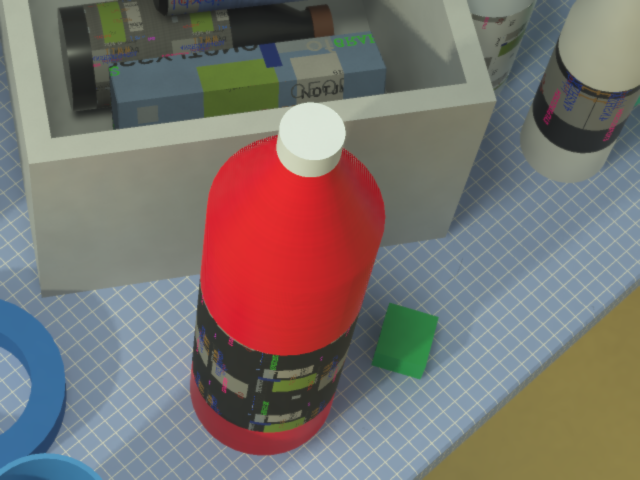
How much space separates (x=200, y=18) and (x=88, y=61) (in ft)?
0.248

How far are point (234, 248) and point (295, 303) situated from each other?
1.63 inches

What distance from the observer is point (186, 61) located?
104.4 cm

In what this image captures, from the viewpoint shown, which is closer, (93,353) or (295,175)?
(295,175)

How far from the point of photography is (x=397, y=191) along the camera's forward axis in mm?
1038

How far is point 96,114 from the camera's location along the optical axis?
1.124 meters

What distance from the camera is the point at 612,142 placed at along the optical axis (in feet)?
3.641

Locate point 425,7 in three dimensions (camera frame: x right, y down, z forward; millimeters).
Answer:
(63, -139, 1028)

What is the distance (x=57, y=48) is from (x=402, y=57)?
9.10 inches

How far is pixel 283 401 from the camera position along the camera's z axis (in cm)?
95.6

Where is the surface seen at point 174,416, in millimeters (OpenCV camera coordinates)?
(-88, 106, 1039)

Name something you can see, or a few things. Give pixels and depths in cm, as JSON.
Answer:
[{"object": "bottle", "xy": [282, 282], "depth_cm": 82.4}]

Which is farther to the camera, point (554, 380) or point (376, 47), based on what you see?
point (554, 380)

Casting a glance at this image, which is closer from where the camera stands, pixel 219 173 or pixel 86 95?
pixel 219 173

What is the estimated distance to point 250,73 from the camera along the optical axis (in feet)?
3.405

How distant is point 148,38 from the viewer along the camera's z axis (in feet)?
3.536

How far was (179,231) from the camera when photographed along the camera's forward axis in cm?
102.4

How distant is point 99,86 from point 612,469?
102.4 centimetres
